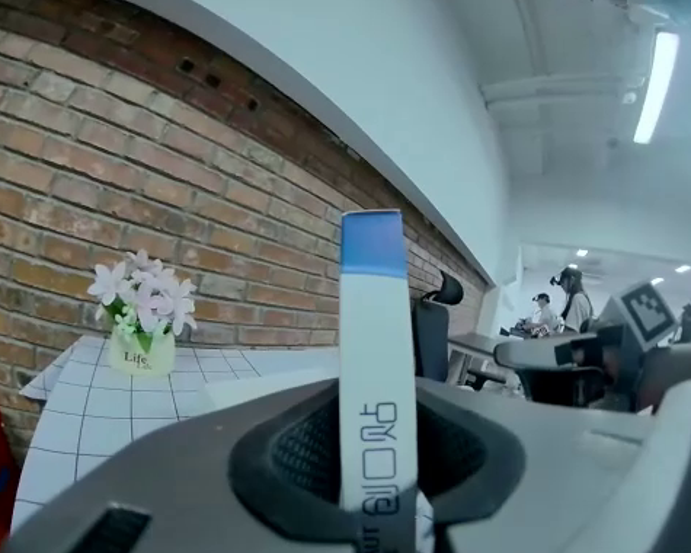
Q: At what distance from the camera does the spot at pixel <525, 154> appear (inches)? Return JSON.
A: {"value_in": 81.7}
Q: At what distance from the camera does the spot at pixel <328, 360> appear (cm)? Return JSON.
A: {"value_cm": 66.6}
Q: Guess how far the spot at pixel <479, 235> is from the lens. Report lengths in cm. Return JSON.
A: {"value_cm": 153.9}
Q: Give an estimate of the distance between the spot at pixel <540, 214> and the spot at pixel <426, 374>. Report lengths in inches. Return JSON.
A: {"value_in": 111.9}
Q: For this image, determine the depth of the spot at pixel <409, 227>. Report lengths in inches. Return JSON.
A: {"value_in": 41.5}
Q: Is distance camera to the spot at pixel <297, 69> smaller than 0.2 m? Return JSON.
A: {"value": false}
